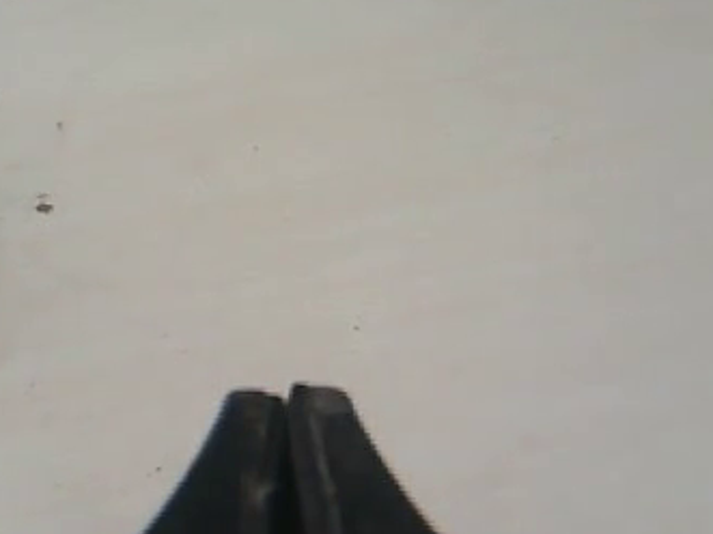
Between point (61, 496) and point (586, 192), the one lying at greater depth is point (586, 192).
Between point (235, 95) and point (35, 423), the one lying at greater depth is point (235, 95).
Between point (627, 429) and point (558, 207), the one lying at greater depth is point (558, 207).
